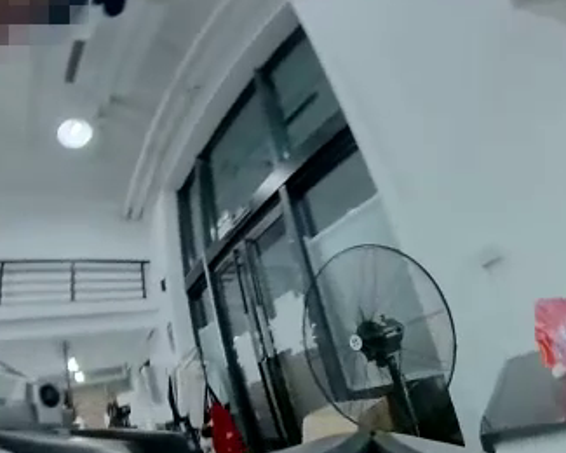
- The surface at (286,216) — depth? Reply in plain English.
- Around 8.0 feet.
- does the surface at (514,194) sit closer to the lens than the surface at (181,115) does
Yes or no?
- Yes
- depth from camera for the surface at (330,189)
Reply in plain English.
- It's roughly 7.5 feet from the lens.
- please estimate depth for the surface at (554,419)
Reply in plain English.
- It's roughly 0.5 feet from the lens.
